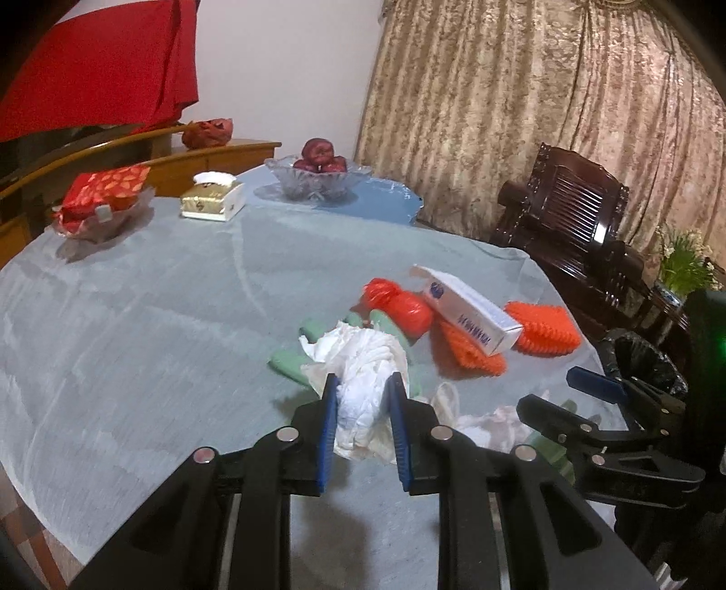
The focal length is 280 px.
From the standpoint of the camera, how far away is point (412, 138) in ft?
6.421

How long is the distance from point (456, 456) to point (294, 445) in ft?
0.152

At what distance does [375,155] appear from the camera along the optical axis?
7.237 ft

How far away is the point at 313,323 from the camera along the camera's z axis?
0.275m

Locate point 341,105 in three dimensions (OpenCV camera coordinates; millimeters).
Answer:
(-179, -1678, 1841)

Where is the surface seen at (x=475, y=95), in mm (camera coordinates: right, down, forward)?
(850, -1618, 1515)

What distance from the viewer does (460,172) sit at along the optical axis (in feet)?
6.192

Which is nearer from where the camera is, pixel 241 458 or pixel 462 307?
pixel 241 458

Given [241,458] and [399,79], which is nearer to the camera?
[241,458]

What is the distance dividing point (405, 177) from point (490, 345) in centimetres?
224.3

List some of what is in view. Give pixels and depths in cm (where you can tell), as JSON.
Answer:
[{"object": "tabletop", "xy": [136, 317], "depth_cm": 23.1}, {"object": "black-lined bin", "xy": [645, 359]}]

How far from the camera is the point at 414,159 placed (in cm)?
203.6

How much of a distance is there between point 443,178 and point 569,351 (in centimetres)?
205.2

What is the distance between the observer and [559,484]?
0.157 feet

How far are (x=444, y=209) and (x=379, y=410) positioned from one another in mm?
2252

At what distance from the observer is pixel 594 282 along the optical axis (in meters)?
1.030

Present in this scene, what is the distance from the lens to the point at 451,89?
1.581 meters

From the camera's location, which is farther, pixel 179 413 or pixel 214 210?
pixel 214 210
